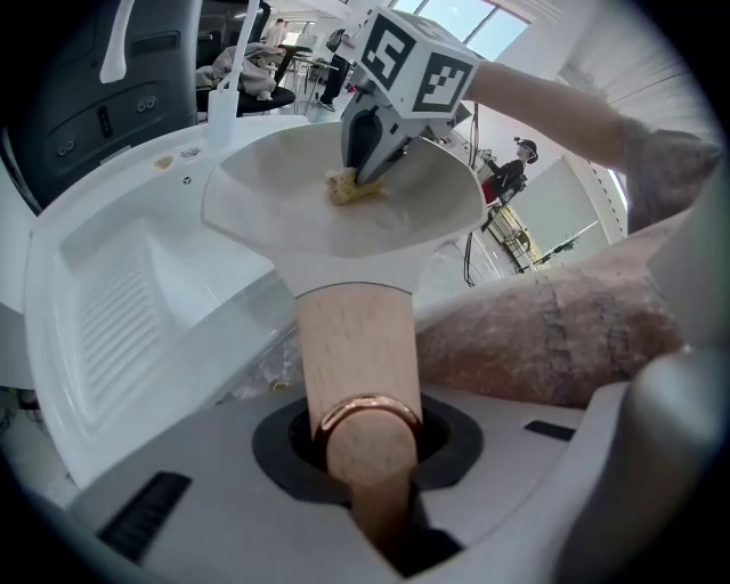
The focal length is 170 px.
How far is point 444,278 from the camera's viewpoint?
1.72 metres

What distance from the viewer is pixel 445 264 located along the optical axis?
6.017ft

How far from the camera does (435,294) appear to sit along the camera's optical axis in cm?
155.8

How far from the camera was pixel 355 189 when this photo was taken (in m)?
0.22

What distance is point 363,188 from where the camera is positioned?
227mm

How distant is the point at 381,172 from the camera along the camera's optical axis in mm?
190

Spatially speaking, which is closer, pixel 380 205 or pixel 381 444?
pixel 381 444

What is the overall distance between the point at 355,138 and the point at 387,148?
0.205ft

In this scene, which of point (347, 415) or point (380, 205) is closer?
point (347, 415)

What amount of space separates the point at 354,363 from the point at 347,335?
0.036 feet

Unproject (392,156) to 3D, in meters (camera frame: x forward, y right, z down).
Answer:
(0.166, 0.032, -0.153)

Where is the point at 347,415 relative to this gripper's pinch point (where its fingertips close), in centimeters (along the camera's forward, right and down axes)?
(-5.2, -1.5, -0.5)

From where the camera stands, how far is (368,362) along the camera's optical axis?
0.209 ft

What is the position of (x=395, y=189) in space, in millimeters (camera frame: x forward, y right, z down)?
(257, 50, -166)

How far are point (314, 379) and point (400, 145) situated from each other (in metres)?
0.21

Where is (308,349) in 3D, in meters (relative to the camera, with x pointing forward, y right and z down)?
(0.066, -0.023, 0.024)

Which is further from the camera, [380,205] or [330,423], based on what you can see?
[380,205]

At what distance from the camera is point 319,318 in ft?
0.22

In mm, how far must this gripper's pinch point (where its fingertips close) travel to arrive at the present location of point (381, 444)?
57

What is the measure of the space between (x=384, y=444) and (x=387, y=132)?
24.4 cm

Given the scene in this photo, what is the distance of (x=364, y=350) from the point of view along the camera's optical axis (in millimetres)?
65

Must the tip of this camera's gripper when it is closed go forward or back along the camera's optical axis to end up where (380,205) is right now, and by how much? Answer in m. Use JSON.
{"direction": "forward", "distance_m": 0.143}

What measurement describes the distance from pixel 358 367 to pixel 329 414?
0.89 inches
